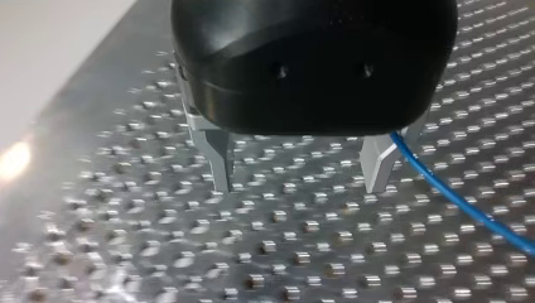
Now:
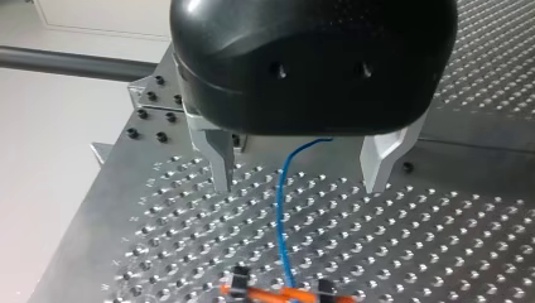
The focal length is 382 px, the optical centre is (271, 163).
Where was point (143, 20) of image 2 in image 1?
out of view
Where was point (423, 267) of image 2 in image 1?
[475, 54]
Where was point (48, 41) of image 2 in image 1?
out of view
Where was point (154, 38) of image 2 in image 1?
out of view
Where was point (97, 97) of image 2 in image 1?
out of view
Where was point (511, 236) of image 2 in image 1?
out of view
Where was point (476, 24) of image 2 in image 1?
out of view
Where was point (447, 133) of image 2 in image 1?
out of view
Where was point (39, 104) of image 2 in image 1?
out of view
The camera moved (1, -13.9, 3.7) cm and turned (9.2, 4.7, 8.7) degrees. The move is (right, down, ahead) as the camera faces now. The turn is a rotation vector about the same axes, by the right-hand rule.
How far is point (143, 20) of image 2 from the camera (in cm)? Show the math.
In image 1: out of view, so can't triangulate
Estimated depth ≈ 170.4 cm
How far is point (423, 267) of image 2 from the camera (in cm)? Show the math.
In image 1: (475, 54)
Lens distortion: small
Corrected for the turn = (475, 54) rotated by (-9.2, -4.7, -8.7) degrees = (417, 96)
Disparity in y = 96 − 267 = -171 px
Pixels from centre = 96 − 163 = -67 px
Depth = (focal length × move down − pixels from centre × move ahead) / disparity = (382 × (-13.9) − (-67) × 3.7) / (-171) = (-5309.8 − (-247.9)) / (-171) = -5061.9 / (-171) = 29.6 cm
